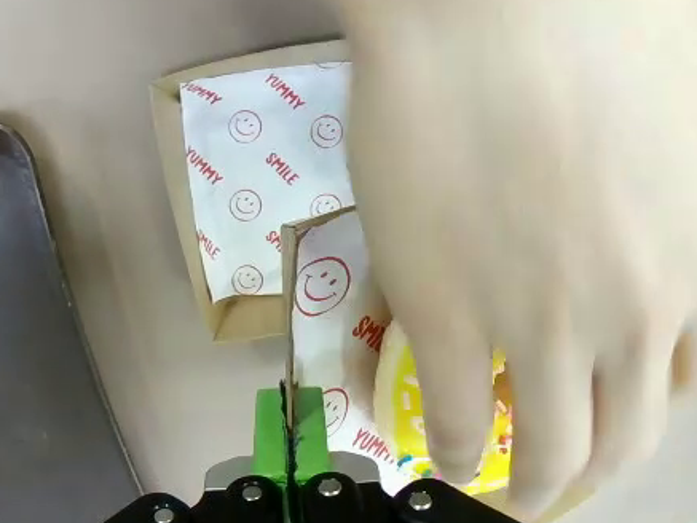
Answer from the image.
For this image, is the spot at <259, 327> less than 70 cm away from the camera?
yes
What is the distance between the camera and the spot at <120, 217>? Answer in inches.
12.1 in
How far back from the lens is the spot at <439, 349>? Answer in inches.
5.1 in
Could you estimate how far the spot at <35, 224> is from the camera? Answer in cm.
29.7 cm
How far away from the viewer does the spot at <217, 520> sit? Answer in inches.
3.6 in
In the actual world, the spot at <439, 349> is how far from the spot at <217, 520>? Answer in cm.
6.2 cm
